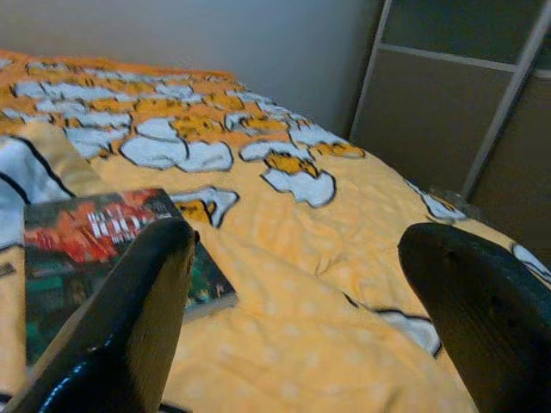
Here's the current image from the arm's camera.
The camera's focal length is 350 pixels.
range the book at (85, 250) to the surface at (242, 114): 62 centimetres
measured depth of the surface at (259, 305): 28 centimetres
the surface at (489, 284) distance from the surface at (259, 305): 23 centimetres
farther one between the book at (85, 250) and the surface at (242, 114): The surface at (242, 114)
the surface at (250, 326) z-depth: 26 centimetres
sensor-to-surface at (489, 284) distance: 7 centimetres
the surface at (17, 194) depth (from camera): 34 centimetres
